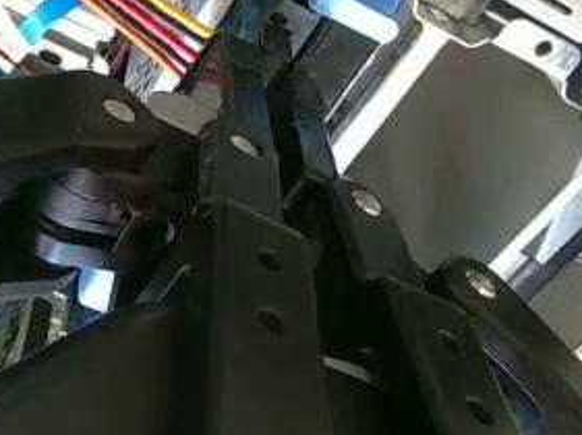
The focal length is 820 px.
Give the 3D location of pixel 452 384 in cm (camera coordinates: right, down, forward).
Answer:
(1.7, 1.8, 9.4)

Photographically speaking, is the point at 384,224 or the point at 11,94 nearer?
the point at 11,94

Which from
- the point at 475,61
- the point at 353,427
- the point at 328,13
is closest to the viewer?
the point at 353,427

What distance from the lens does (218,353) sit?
78 millimetres

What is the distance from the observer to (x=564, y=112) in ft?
0.623

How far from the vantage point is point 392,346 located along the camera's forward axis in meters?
0.100

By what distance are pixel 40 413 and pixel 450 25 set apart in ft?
0.385

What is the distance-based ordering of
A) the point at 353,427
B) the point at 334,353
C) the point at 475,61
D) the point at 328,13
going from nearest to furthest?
the point at 353,427
the point at 334,353
the point at 328,13
the point at 475,61

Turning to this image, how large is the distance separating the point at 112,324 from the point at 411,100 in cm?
22.4

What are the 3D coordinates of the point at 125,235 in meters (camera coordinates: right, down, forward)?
(-0.023, 0.002, 0.112)

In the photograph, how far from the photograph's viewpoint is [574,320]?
183 millimetres

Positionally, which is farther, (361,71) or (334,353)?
(361,71)

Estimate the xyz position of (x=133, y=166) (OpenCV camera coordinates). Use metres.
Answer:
(-0.022, -0.007, 0.112)

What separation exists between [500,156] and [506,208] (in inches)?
1.00

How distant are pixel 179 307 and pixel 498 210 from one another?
4.91 inches

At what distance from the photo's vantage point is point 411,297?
10.7cm

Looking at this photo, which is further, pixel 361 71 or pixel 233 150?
pixel 361 71

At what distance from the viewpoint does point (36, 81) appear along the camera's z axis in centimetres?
10.7

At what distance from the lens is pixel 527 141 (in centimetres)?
20.4

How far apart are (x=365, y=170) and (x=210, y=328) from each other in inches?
9.09

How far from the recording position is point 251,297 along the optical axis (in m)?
0.088

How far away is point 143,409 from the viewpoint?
0.078 metres

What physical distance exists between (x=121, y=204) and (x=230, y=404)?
0.151 feet
